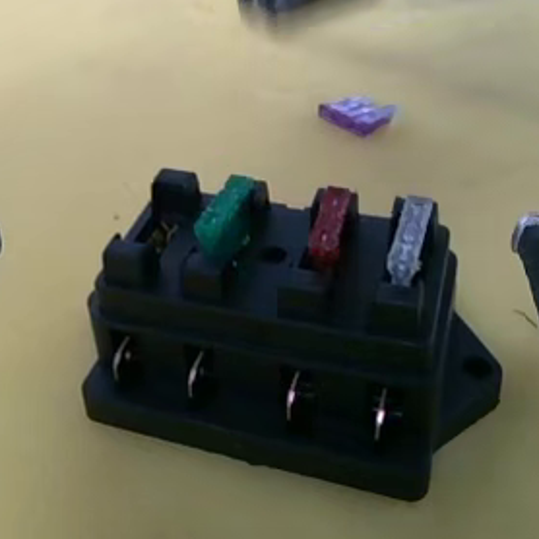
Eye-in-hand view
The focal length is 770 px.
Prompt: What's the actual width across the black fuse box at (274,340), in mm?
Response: Approximately 53mm

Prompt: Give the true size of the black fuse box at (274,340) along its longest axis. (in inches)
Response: Approximately 3.2in

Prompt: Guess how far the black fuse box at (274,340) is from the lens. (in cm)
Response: Approximately 13.6cm

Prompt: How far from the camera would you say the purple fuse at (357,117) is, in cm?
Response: Approximately 23.7cm

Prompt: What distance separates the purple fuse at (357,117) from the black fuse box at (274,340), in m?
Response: Approximately 0.117m

